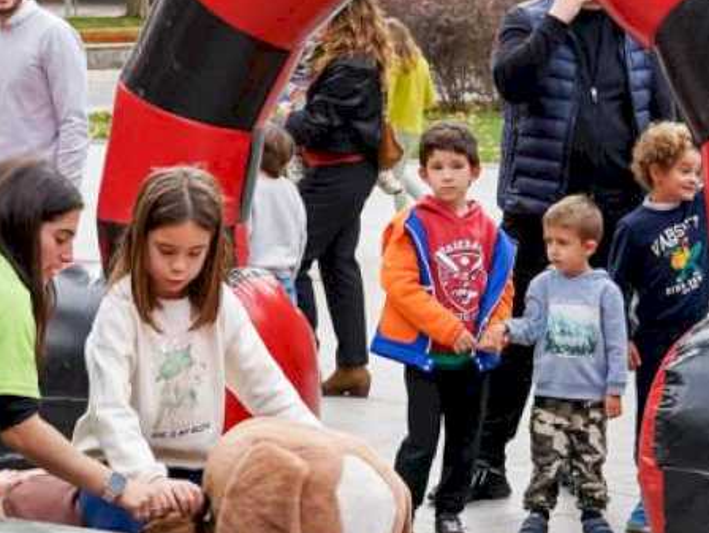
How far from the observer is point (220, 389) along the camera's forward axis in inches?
210

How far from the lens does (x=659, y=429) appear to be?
5893 mm

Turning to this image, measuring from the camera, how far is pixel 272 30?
278 inches

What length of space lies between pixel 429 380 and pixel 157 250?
192cm

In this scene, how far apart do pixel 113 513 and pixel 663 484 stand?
1.59 meters

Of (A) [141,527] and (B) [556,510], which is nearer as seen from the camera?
(A) [141,527]

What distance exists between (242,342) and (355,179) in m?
3.85

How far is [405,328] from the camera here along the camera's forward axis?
685cm

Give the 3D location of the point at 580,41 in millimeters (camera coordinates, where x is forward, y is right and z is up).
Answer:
(7452, 729, 726)

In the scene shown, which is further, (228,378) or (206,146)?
(206,146)

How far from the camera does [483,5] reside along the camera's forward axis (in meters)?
21.4

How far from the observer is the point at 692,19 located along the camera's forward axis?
5819 mm

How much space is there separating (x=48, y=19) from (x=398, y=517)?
151 inches

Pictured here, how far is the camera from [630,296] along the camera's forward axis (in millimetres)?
7208

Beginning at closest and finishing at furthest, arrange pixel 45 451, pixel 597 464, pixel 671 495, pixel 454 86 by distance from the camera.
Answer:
pixel 45 451, pixel 671 495, pixel 597 464, pixel 454 86

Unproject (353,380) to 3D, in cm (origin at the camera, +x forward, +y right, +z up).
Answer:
(937, 0, -46)

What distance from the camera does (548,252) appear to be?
22.7 feet

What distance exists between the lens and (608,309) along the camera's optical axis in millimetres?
6816

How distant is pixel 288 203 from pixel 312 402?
1580mm

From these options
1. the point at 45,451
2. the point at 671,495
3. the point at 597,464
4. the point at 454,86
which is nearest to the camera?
the point at 45,451

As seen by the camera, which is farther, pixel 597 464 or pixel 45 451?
pixel 597 464

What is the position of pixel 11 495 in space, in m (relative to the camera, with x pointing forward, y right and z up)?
(5.30, -0.79, -0.53)

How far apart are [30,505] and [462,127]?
228 centimetres
